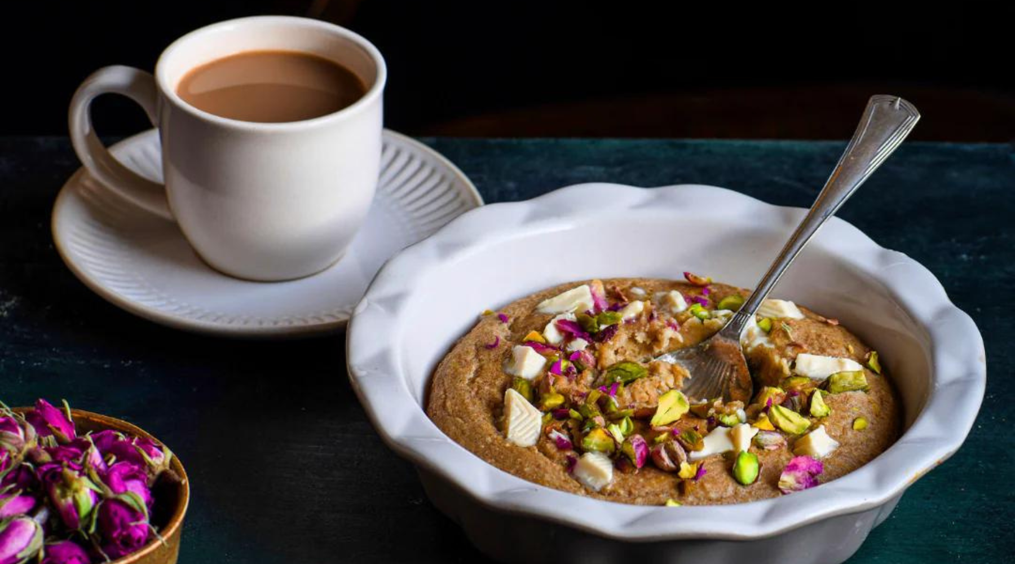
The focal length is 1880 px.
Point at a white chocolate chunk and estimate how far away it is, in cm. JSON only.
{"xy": [823, 365], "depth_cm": 58.5}
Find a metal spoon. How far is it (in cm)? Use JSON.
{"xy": [842, 184], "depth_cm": 61.1}
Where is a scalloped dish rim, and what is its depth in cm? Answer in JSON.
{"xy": [640, 518], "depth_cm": 50.8}
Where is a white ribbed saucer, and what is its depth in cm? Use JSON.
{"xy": [223, 300], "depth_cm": 65.6}
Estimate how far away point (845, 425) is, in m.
0.565
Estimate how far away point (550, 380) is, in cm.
57.4
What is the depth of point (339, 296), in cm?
66.2
